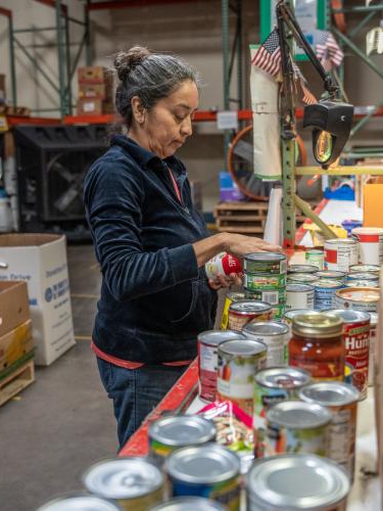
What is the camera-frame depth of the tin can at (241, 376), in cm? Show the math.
Edge pixels: (248, 338), (248, 414)
Actual size across the view ≈ 13.1 cm
Size in the image = 414 - 338 = 76 px
Focal length ≈ 640 px
Depth = focal length × actual size / size in the image = 640 × 13.1 / 76 = 110.3 cm
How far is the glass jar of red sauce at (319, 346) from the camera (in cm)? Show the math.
Edge pixels: (316, 311), (316, 380)
Actual size across the view ≈ 11.8 cm
Size in the image = 380 - 311 = 69 px
Depth = focal length × actual size / size in the image = 640 × 11.8 / 69 = 109.4 cm
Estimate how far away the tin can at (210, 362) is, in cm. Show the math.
Edge pixels: (232, 330), (200, 398)
Actual size across the view ≈ 14.8 cm
Size in the image = √((232 - 200)² + (398 - 330)²) = 75 px
Depth = focal length × actual size / size in the image = 640 × 14.8 / 75 = 126.3 cm
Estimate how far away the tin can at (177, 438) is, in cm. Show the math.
Edge pixels: (149, 452), (215, 424)
Actual size across the view ≈ 10.5 cm
Size in the image = √((215 - 149)² + (452 - 424)²) = 72 px
Depth = focal length × actual size / size in the image = 640 × 10.5 / 72 = 93.3 cm
